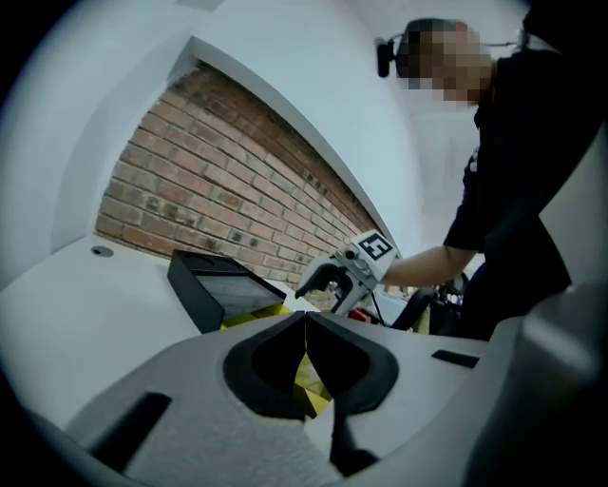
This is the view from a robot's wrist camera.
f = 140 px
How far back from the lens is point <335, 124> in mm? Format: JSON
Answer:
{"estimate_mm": 543}
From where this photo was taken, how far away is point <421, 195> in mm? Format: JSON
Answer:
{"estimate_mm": 2343}
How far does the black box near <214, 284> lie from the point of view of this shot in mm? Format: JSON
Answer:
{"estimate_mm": 281}
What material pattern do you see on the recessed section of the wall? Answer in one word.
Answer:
Brick
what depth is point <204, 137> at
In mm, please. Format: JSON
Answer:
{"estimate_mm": 374}
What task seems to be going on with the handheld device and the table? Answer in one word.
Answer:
Manipulation
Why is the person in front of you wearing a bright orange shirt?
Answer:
The person's shirt is black, not bright orange.
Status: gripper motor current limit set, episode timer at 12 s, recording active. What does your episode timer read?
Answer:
The episode timer reads 12 s.
